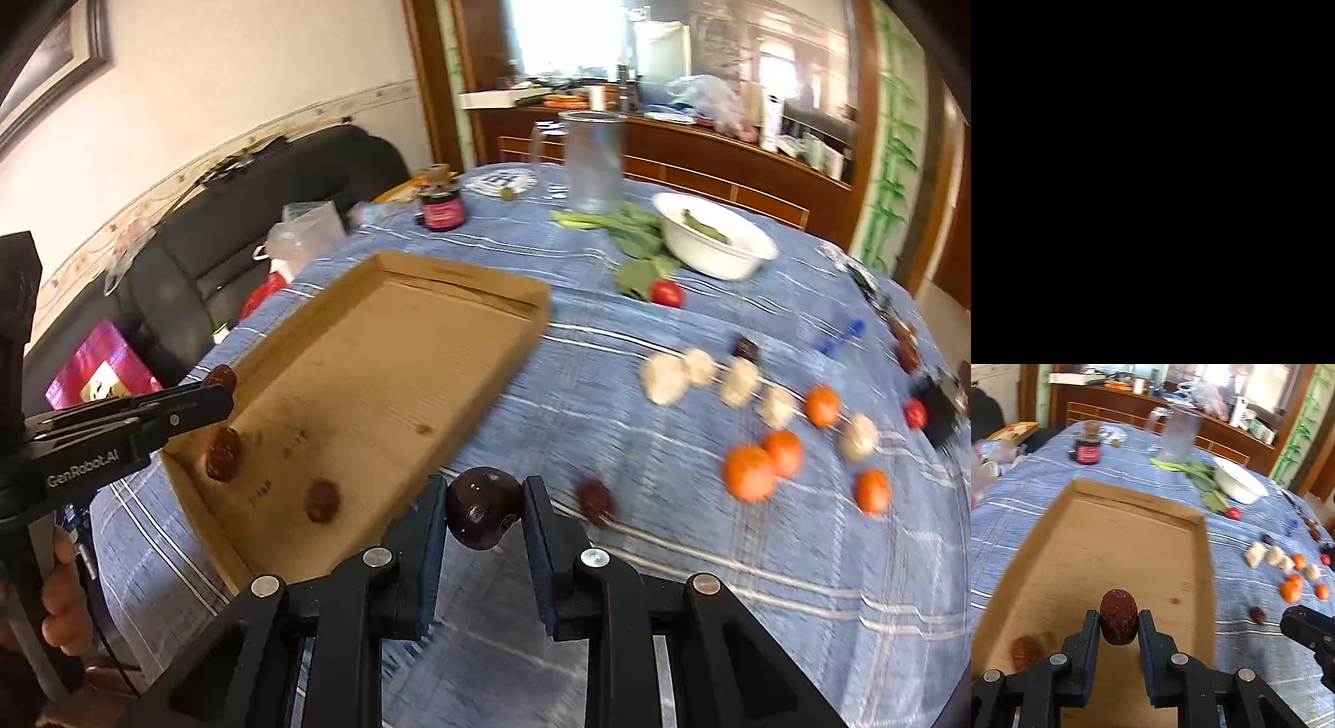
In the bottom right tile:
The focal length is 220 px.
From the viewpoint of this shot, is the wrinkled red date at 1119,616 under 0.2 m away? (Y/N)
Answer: Y
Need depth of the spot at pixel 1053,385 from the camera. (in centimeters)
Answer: approximately 90.2 cm
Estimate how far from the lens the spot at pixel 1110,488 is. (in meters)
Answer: approximately 0.315 m
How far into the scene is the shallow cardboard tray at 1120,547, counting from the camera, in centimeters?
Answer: approximately 28.4 cm
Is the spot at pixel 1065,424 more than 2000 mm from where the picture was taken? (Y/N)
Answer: N
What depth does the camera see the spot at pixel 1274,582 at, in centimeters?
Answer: approximately 33.6 cm
